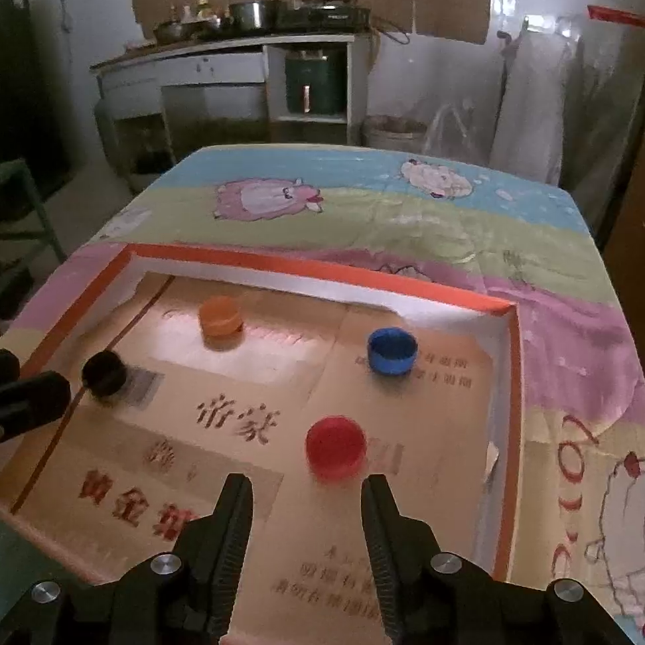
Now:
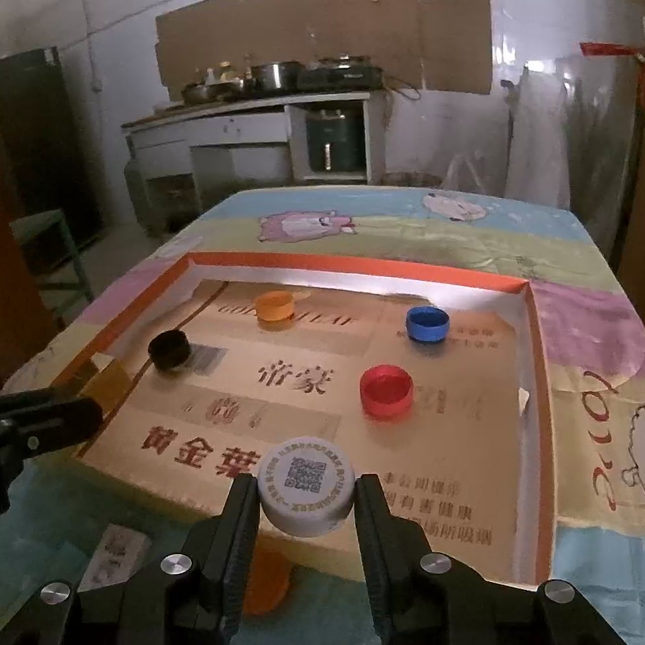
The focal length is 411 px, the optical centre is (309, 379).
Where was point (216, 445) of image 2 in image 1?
[153, 499]
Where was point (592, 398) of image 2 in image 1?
[569, 451]
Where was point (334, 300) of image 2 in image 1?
[290, 309]
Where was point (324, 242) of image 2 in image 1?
[284, 223]
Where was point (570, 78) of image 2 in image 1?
[572, 37]
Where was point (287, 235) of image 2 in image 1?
[245, 210]
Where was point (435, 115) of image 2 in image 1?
[424, 61]
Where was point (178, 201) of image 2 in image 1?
[147, 141]
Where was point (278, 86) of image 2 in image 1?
[257, 25]
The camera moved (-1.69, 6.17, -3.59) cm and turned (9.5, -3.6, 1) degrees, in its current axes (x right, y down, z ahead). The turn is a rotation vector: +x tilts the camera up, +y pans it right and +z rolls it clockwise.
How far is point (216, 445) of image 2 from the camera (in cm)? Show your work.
Same point in image 1: (153, 499)
Lens distortion: too large to triangulate
Depth by eye: about 22.8 cm
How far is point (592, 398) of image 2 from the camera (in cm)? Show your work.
Same point in image 1: (569, 451)
Lens distortion: too large to triangulate
Depth by eye: about 22.4 cm
